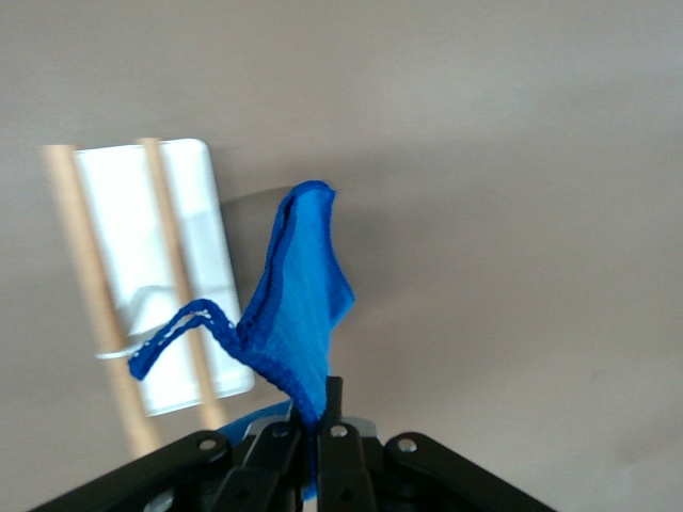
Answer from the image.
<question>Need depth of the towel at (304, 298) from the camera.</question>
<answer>Roughly 17.3 centimetres.</answer>
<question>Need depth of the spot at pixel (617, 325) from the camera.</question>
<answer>Roughly 56.0 centimetres.</answer>
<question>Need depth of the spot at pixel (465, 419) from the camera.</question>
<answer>Roughly 51.0 centimetres.</answer>
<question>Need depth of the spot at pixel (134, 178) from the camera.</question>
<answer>Roughly 34.1 centimetres.</answer>
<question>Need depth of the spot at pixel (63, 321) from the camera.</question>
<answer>Roughly 35.2 centimetres.</answer>
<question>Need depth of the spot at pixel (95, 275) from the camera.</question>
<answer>Roughly 26.2 centimetres.</answer>
